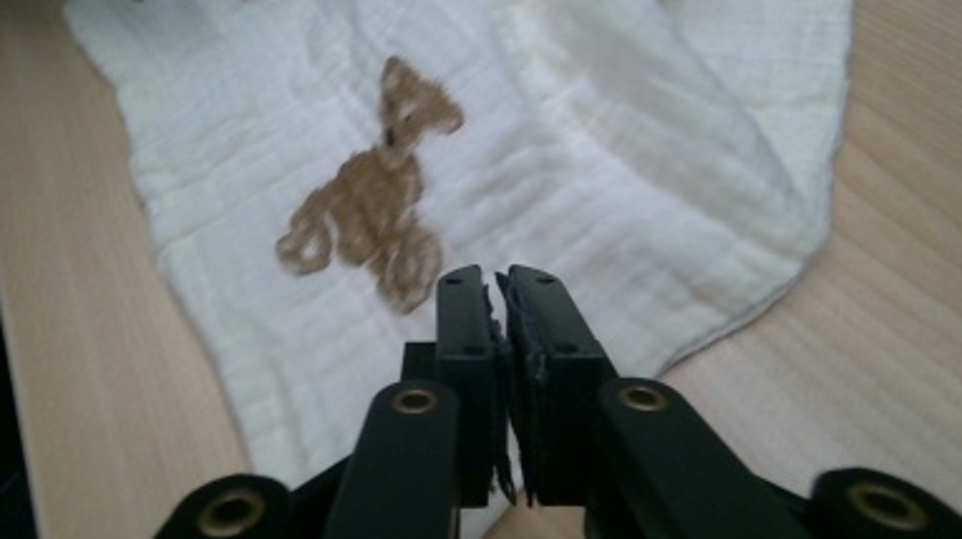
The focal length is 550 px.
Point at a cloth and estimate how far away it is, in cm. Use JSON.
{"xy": [620, 167], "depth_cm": 16.7}
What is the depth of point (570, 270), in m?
0.15
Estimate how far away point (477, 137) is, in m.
0.18
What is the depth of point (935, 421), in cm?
12.3
